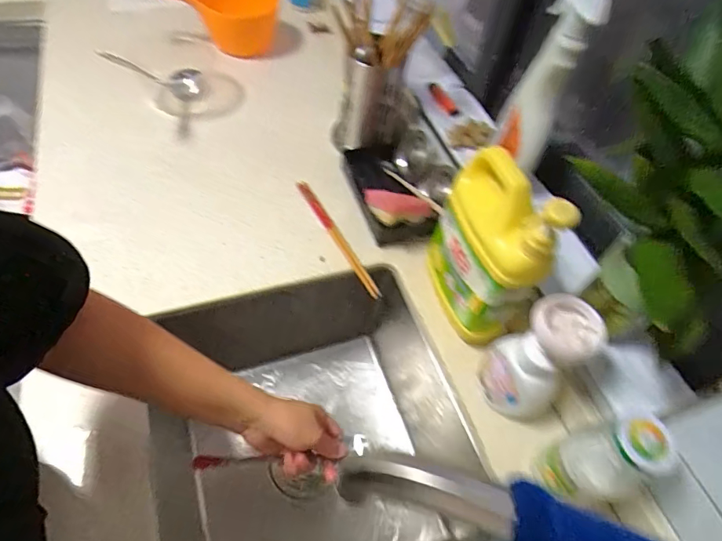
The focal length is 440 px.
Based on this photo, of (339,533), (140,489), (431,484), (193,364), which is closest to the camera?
(431,484)

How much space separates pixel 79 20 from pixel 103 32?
0.073m

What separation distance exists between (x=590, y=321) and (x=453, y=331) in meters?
0.183

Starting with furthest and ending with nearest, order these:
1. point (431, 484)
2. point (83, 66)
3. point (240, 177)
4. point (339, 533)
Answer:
1. point (83, 66)
2. point (240, 177)
3. point (339, 533)
4. point (431, 484)

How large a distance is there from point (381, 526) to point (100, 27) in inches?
42.90

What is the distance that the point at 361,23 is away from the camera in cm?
68.8

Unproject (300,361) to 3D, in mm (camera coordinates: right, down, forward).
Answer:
(-105, 159, 776)

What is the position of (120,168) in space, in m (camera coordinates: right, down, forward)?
(-0.391, -0.165, 0.719)

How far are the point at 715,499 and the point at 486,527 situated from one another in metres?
0.317

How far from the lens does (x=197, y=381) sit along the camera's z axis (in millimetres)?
414

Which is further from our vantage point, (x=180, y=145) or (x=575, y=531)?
(x=180, y=145)

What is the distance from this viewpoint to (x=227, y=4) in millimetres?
970

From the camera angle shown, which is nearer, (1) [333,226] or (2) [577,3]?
(2) [577,3]

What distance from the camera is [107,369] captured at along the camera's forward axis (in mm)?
398

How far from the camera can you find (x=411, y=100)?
0.767 m

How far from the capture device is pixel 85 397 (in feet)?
1.614

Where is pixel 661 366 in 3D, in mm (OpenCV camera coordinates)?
(311, 100, 458)

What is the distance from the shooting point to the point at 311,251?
649mm

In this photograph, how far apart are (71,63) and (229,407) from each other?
2.876 feet

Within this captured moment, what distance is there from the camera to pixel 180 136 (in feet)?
2.520

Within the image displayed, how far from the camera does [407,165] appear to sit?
73.1 cm

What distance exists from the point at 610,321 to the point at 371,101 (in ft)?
1.538

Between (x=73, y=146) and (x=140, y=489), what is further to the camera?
(x=73, y=146)
